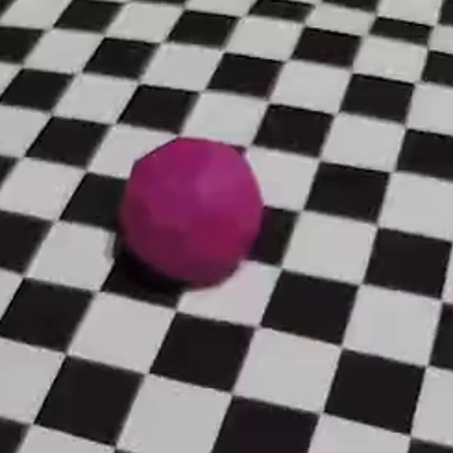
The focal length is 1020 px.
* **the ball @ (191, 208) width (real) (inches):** 1.3
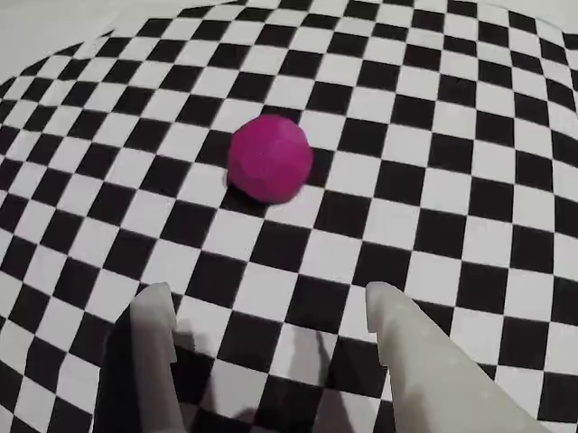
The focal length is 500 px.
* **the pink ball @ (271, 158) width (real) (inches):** 1.3
